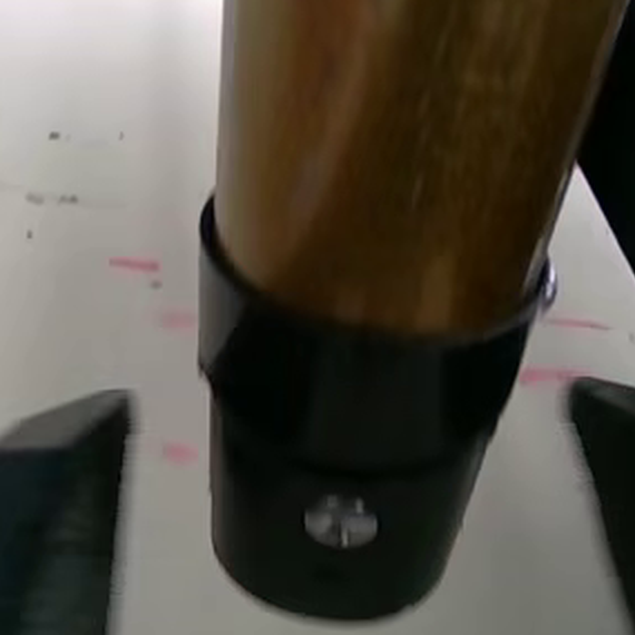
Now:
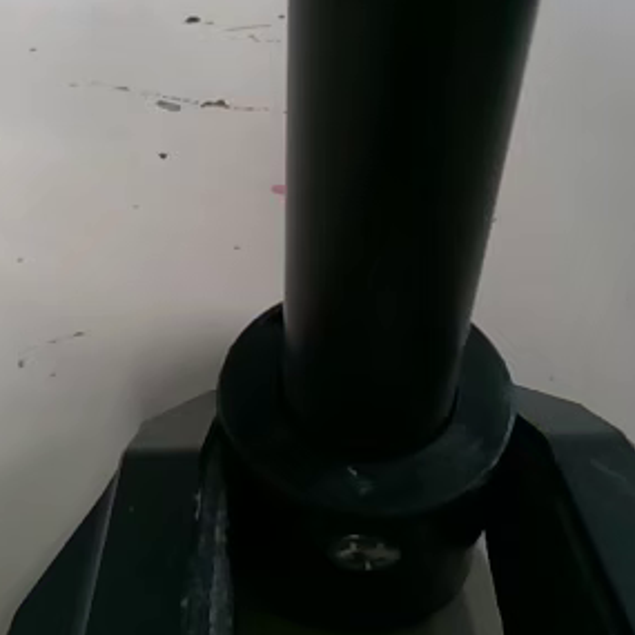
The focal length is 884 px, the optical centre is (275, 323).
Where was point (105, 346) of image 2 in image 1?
out of view
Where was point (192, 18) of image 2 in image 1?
[54, 134]
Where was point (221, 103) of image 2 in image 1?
[74, 199]
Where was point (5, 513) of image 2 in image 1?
out of view
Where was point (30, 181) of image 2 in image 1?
out of view
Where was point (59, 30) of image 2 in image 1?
out of view
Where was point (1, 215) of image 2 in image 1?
out of view
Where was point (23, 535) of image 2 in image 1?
out of view
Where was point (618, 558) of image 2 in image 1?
on the gripper
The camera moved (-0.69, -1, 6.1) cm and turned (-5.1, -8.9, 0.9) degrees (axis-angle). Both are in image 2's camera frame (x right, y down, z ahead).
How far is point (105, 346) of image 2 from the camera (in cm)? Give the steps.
In image 1: out of view, so can't triangulate
Depth by eye ≈ 12.1 cm
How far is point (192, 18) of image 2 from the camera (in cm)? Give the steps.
In image 1: (54, 134)
Lens distortion: small
Without the rotation = (54, 134) rotated by (5.1, 8.9, -0.9) degrees = (189, 58)
Disparity in y = 58 - 18 = 40 px
Pixels from centre = 58 - 323 = -265 px
Depth = (focal length × move down - pixels from centre × move ahead) / disparity = (884 × (-1) - (-265) × 6.1) / 40 = (-884 - (-1616.5)) / 40 = 732.5 / 40 = 18.3 cm
